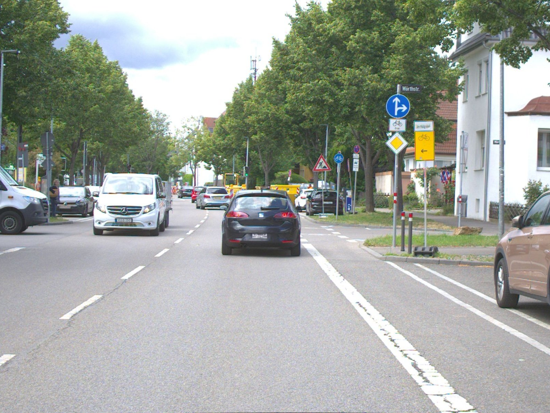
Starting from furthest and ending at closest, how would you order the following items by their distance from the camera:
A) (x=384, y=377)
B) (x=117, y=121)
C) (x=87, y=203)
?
(x=117, y=121) > (x=87, y=203) > (x=384, y=377)

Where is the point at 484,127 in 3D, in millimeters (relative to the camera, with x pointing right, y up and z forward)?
(9291, 3454, 52123)

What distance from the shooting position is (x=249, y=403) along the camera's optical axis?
824 cm

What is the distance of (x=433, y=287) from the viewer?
18.1 metres

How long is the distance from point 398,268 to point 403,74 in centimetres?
2510

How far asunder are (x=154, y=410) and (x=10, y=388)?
1375 mm

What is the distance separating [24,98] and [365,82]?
13.2 metres

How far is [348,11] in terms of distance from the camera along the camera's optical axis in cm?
5162

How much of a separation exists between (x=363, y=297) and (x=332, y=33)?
32.9 m

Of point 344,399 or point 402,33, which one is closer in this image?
point 344,399

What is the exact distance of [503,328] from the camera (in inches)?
511

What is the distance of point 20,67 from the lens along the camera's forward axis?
142 feet

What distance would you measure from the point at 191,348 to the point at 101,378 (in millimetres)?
1856

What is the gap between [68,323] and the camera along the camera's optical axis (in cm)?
1272

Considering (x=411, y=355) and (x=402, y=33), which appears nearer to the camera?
(x=411, y=355)

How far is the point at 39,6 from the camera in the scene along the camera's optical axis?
42684mm

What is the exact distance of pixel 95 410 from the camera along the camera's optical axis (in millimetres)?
7909

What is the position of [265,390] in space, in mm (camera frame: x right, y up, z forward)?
(-68, -1357, 8766)

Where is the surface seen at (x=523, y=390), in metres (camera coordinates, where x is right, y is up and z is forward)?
(1.90, -1.40, 9.02)

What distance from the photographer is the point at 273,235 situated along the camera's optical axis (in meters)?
24.7

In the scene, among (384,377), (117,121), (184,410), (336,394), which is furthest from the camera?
(117,121)

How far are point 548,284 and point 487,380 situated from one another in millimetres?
3997

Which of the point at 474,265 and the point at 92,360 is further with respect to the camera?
the point at 474,265
